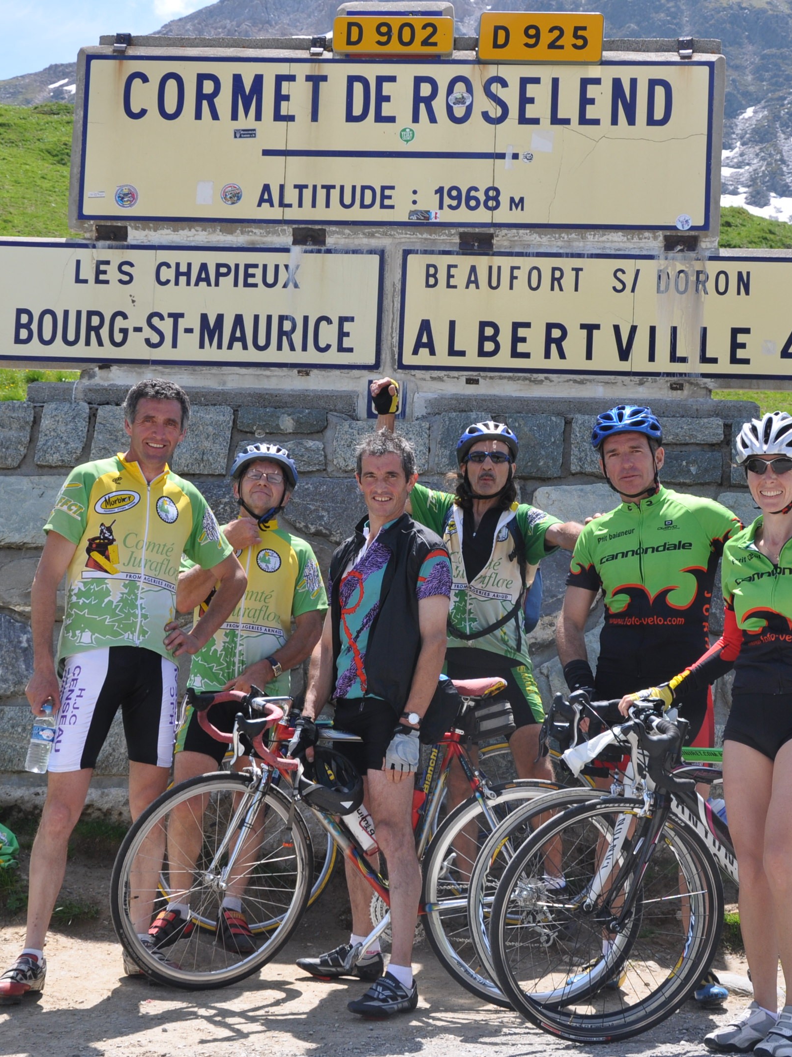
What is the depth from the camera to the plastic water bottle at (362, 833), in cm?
394.3
